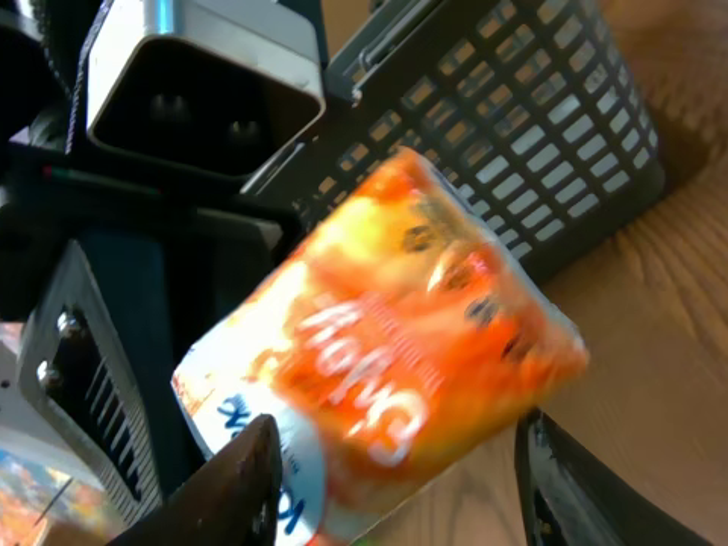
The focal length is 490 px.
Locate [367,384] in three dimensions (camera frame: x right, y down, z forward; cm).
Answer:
(0.1, 2.1, 9.3)

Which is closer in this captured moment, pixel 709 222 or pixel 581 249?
pixel 709 222

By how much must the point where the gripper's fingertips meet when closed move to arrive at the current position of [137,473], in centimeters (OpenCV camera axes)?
(-5.5, 1.1, 1.8)

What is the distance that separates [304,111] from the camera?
0.384 feet

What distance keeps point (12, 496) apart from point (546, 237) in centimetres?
170.2

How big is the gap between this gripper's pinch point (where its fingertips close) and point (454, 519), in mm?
359

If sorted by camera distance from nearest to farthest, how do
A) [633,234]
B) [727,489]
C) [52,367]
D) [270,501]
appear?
[270,501] < [52,367] < [727,489] < [633,234]

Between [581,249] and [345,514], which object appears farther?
[581,249]

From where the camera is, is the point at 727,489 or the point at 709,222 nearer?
the point at 727,489

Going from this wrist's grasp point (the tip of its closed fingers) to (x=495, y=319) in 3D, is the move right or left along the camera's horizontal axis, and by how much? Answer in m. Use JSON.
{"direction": "right", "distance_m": 0.019}

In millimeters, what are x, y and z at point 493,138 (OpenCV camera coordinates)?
(103, -106, 382)

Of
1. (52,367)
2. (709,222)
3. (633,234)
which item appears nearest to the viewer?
(52,367)

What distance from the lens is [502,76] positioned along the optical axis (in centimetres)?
35.3

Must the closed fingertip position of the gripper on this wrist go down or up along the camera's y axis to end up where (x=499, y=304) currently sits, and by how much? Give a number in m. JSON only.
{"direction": "up", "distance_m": 0.029}

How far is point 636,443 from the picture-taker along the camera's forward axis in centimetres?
32.5

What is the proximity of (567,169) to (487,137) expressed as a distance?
0.080 m

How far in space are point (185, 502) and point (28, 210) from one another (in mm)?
89

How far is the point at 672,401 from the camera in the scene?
32.3 cm

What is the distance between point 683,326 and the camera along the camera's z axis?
0.348 m

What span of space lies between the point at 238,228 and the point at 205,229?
0.042 ft

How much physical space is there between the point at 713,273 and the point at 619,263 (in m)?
0.083

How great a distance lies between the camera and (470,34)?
329 millimetres

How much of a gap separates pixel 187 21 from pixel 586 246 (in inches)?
17.33

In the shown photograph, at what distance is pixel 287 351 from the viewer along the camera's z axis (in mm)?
100

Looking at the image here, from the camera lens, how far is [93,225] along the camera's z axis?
126mm

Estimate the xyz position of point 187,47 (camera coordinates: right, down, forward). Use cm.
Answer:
(-3.4, -4.4, 9.6)

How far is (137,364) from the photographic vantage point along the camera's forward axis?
0.115 meters
